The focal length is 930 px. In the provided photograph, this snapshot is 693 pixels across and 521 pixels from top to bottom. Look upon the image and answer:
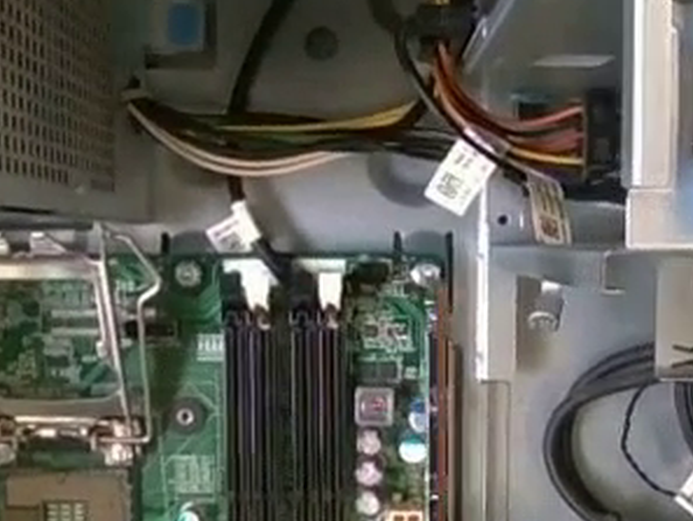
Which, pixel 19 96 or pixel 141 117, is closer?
pixel 19 96

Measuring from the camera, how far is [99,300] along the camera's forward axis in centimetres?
26.2

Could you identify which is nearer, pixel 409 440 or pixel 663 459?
pixel 409 440

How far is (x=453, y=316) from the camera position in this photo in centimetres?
29.0

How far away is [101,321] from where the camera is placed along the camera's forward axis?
0.262m

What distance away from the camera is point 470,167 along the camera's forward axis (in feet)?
0.834

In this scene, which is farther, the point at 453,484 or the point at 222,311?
the point at 453,484

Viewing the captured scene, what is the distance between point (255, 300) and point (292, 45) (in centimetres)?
8.2

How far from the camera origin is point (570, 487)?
290mm

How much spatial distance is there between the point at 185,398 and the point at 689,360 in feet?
0.483

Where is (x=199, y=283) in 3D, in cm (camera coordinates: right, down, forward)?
(-4.4, 0.7, 28.2)

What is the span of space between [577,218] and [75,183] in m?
0.140

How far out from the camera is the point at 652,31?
13.0cm

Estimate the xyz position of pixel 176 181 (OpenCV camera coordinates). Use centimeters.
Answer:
(-5.3, -2.4, 29.2)

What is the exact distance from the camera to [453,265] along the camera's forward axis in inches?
11.41

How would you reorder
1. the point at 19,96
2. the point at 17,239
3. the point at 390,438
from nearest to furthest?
the point at 19,96 → the point at 17,239 → the point at 390,438

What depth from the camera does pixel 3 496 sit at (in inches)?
11.19

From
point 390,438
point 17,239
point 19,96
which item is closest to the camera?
point 19,96

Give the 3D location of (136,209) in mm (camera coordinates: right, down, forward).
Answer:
(-61, -15, 274)

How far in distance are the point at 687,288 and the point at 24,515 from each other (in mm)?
206

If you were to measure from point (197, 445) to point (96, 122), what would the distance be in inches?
4.10

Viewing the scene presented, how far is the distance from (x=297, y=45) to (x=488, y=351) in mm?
112

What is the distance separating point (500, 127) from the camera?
0.250 meters
